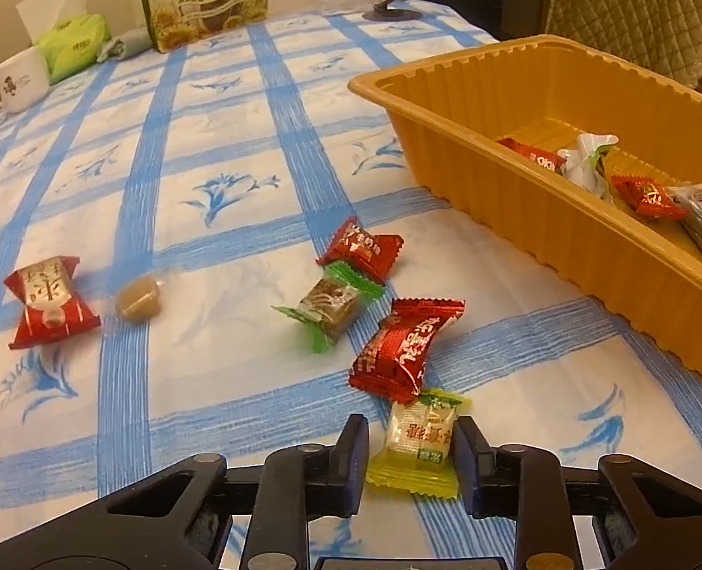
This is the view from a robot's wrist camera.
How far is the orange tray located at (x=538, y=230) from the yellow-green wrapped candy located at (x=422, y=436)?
about 11.8cm
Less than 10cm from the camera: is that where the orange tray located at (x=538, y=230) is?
no
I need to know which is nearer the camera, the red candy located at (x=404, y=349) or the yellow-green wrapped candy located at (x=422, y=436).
the yellow-green wrapped candy
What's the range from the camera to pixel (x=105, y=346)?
about 21.2cm
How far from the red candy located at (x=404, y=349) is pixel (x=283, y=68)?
about 39.8cm
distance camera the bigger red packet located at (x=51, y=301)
about 20.6cm
